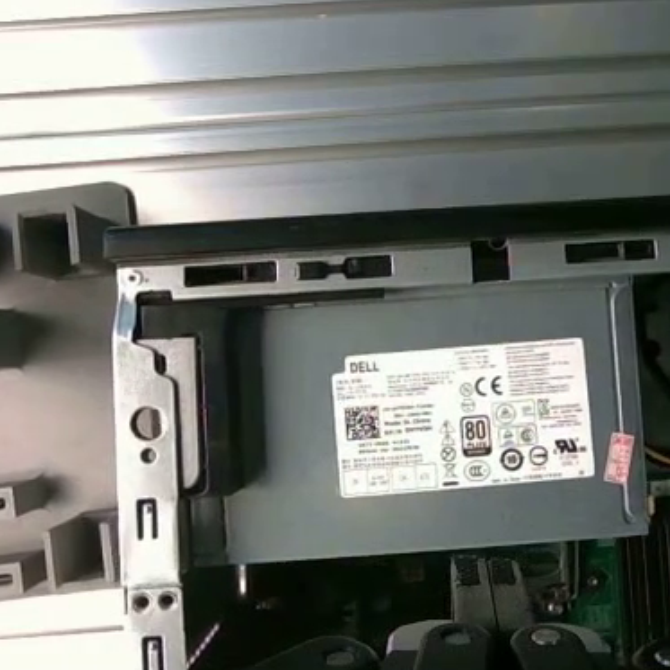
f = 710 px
What's the white sticker near (484, 415)'s width? Use inches.
Answer: 1.6 inches.
Next: overall length of the white sticker near (484, 415). Use inches.
Answer: 3.0 inches.
